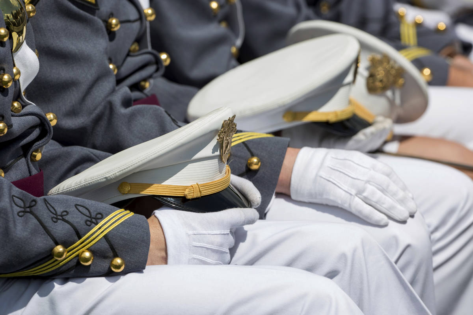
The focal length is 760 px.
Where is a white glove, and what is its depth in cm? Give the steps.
Position in the image: (351, 184)
Edge pixels: (294, 166), (416, 206)
Size in pixels = sqrt((416 - 294)^2 + (206 - 166)^2) = 128 px
Real size ≈ 20.8 cm
Distance from the camera = focal length * real size / size in pixels = 760 * 20.8 / 128 = 123.5 cm
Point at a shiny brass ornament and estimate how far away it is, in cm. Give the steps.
Position in the image: (226, 137)
Edge pixels: (223, 161), (229, 117)
Size in pixels = sqrt((229 - 223)^2 + (161 - 117)^2) = 44 px
Real size ≈ 6.4 cm
Distance from the camera = focal length * real size / size in pixels = 760 * 6.4 / 44 = 110.5 cm
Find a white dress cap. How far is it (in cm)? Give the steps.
Position in the image: (160, 164)
Edge pixels: (48, 194), (229, 143)
Size in pixels = sqrt((229 - 48)^2 + (194 - 143)^2) = 188 px
Real size ≈ 26.1 cm
Distance from the camera = focal length * real size / size in pixels = 760 * 26.1 / 188 = 105.5 cm
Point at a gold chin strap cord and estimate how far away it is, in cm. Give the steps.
Position in the image: (177, 189)
Edge pixels: (119, 191), (228, 186)
Size in pixels = sqrt((228 - 119)^2 + (191 - 186)^2) = 109 px
Real size ≈ 15.2 cm
Distance from the camera = focal length * real size / size in pixels = 760 * 15.2 / 109 = 106.0 cm
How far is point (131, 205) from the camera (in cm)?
114.3
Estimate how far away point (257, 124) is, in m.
1.404
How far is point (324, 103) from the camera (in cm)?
140.8
